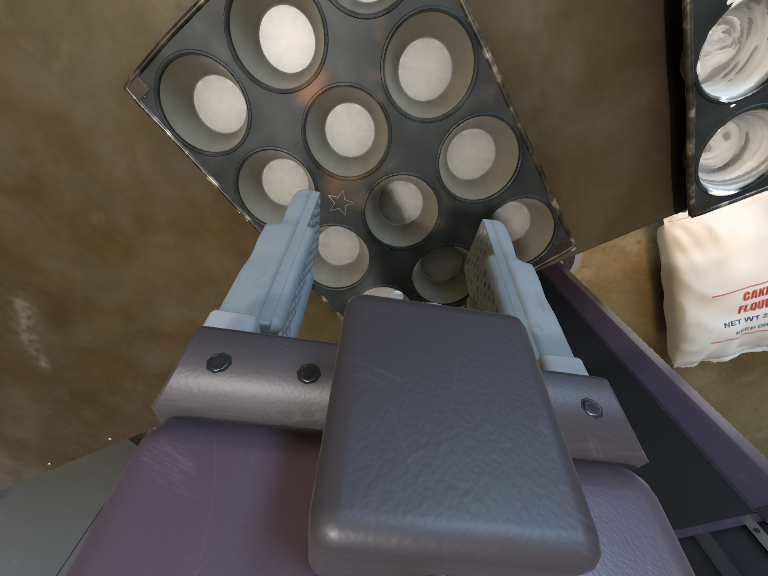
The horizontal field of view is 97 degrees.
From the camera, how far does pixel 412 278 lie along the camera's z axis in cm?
29.8

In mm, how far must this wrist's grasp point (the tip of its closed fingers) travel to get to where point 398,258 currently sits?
132

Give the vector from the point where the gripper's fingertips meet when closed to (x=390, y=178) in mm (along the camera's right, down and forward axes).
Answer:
(-1, -59, 105)

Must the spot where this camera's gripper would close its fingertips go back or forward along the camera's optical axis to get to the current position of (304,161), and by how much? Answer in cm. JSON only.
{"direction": "forward", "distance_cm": 9.2}

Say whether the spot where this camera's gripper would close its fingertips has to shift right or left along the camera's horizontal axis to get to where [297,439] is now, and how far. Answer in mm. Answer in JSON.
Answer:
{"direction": "left", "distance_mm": 21}

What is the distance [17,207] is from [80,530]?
4.928ft

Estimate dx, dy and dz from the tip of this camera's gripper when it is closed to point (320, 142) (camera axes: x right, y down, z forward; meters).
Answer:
(-0.055, -0.085, 0.102)

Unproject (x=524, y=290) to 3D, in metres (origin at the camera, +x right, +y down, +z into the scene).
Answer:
(0.048, 0.001, 0.115)

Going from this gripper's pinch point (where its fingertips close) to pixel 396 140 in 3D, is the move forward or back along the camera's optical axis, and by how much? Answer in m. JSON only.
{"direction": "forward", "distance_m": 0.085}

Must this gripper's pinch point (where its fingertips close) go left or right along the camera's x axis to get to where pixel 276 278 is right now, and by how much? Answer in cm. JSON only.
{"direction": "left", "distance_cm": 3.8}

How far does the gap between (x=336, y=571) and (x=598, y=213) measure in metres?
0.339

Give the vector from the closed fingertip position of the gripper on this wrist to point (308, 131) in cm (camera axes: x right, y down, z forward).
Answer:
(-6.0, -8.6, 8.6)

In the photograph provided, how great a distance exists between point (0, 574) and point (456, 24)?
5.705 feet

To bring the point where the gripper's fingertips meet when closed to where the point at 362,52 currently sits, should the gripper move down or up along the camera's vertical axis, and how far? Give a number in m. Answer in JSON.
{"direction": "up", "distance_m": 0.124}

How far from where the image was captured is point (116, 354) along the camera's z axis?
0.377 metres

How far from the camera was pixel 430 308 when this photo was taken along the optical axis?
57 mm

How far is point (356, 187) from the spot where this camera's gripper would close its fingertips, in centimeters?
11.7

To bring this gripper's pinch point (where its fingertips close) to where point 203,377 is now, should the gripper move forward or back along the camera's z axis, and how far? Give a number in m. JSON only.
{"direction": "back", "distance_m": 0.092}

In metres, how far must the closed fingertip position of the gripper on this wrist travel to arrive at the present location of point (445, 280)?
0.183

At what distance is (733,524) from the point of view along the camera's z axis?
0.377m
